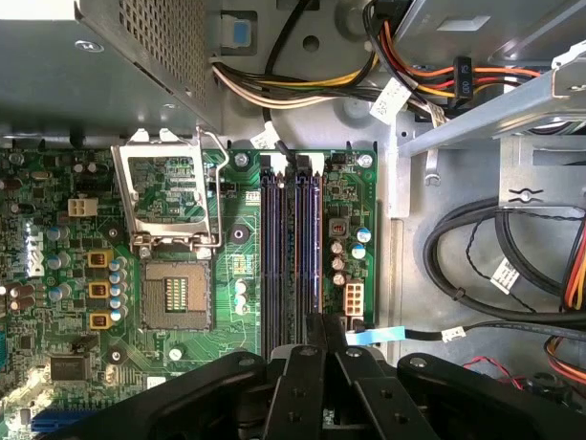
Q1. Pick the farther one: the spot at [55, 82] or the spot at [257, 64].
A1. the spot at [257, 64]

Q2. Need to know the nearer one: the spot at [140, 30] or the spot at [93, 251].
A2. the spot at [140, 30]

Q3. How much distance lies between the spot at [257, 64] and the spot at [190, 52], point to point?
A3. 7.1 centimeters

Q4. Find the distance between the spot at [93, 251] and the spot at [55, 82].
A4. 12.5 centimeters

Q5. Distance to the spot at [314, 140] exceeds distance to the spot at [190, 52] by how much?
A5. 6.7 centimeters

Q6. How far is the spot at [329, 262] from where the picture was taken?
A6. 21.6 centimeters

